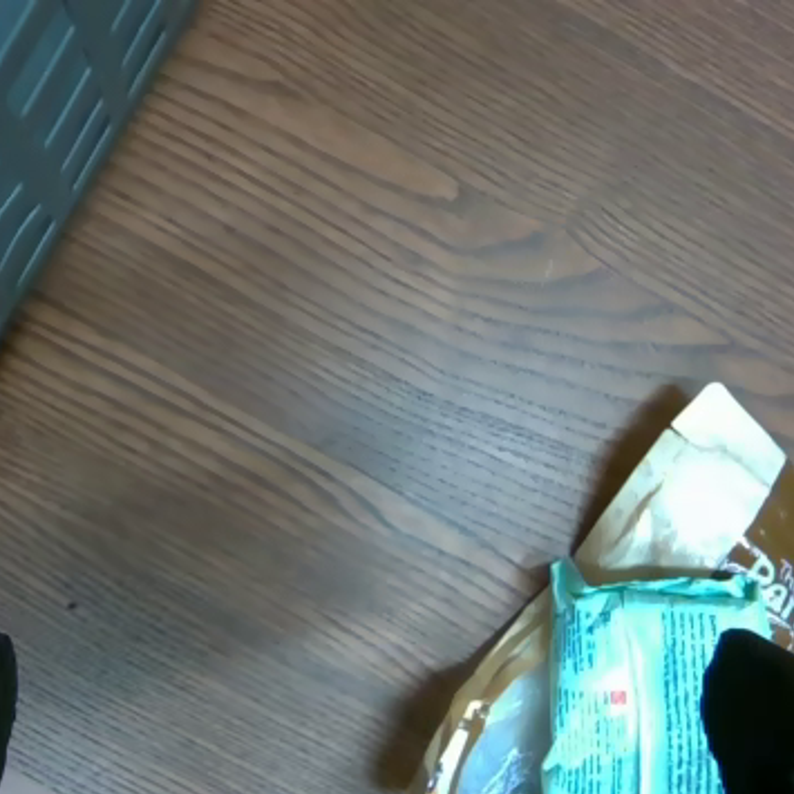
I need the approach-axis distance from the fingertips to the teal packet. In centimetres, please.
Roughly 12.0 cm.
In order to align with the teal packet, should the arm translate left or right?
Hmm, right.
